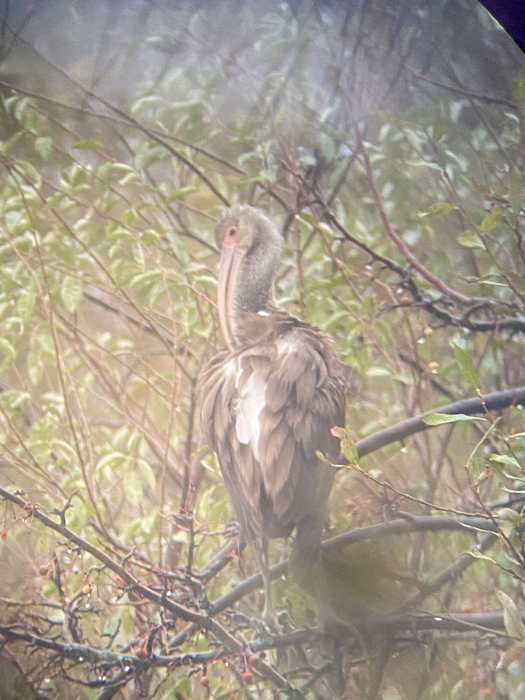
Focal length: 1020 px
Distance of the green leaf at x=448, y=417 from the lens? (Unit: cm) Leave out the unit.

111.7

